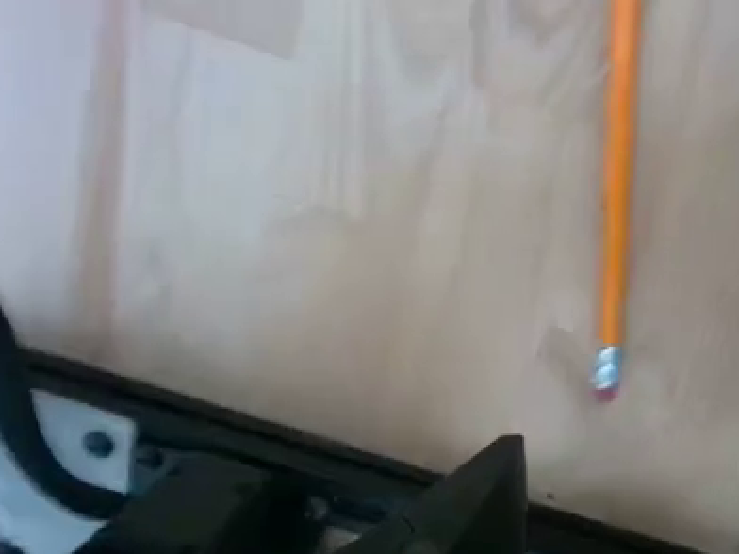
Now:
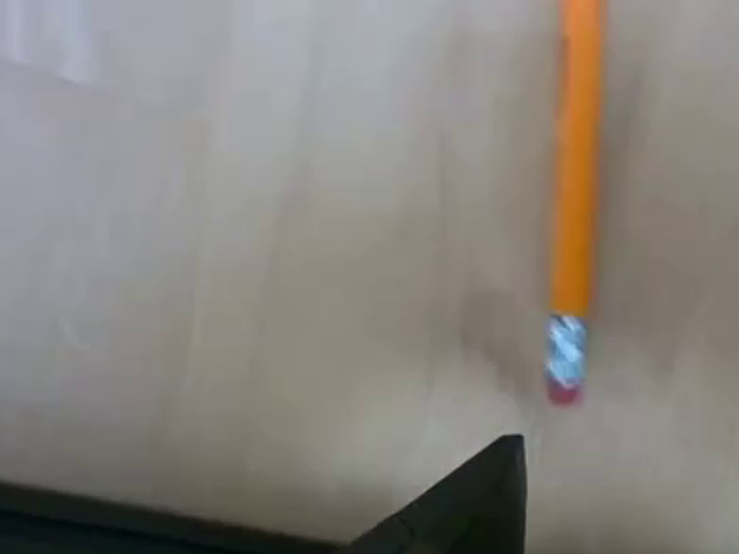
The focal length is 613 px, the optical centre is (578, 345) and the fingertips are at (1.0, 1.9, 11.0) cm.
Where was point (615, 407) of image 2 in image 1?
[639, 405]
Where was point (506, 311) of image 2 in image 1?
[570, 343]
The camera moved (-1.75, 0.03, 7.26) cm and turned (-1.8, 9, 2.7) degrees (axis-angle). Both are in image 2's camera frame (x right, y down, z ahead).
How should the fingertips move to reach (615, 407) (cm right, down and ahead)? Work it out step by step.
Same point in image 1: (639, 405)
Lens distortion: small
Without the rotation = (639, 405) rotated by (1.8, -9, -2.7) degrees = (545, 385)
Shift in x = 545 - 615 = -70 px
Pixels from centre = 545 - 578 = -33 px
Depth = (focal length · move right - pixels from centre · move ahead) / shift = (613 · (-1.75) - (-33) · 7.26) / (-70) = (-1072.75 - (-239.58)) / (-70) = -833.17 / (-70) = 11.9 cm
Right of the camera = (x - centre x) · depth / focal length = (615 - 578) · 11.9 / 613 = 0.7 cm
Down from the camera = (y - centre y) · depth / focal length = (407 - 345) · 11.9 / 613 = 1.2 cm
Offset = (right, down, depth) - fingertips = (0.7, 1.2, 11.9) - (1.0, 1.9, 11.0) = (-0.3, -0.7, 0.9) cm
Between the fingers? maybe
